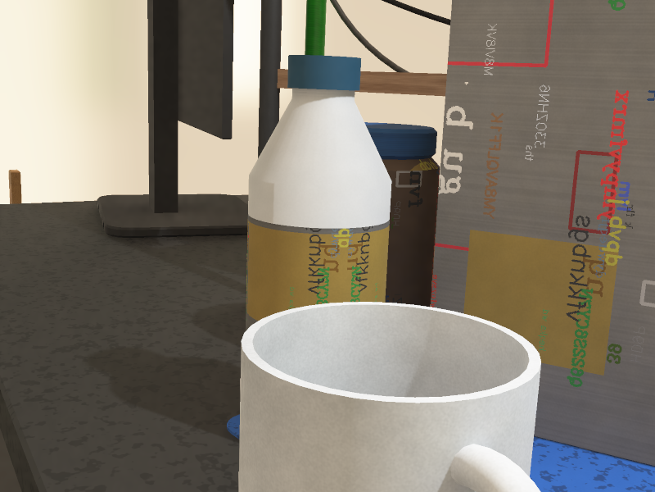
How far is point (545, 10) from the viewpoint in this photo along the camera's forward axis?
319 millimetres

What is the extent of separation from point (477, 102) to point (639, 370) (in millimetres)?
132

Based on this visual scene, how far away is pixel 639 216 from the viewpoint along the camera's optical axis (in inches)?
12.36

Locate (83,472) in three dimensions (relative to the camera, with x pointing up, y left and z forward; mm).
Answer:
(-90, 97, 307)

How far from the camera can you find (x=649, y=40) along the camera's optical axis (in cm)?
30.2

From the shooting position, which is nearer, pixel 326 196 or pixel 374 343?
pixel 374 343

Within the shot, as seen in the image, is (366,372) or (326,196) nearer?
(366,372)

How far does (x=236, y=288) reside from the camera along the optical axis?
586 mm

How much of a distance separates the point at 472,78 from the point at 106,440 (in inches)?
8.79

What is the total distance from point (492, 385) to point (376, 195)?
10.5cm

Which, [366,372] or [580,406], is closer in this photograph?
[366,372]

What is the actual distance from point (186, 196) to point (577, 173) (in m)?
0.694

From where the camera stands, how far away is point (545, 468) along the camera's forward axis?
0.323m

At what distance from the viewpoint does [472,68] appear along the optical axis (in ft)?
1.106

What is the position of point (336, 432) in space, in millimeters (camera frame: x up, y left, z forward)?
(-42, -2, 177)

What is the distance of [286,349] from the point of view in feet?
0.777

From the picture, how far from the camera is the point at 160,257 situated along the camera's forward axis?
67.3 centimetres

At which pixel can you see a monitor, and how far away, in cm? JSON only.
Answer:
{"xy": [193, 100], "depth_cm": 72.8}
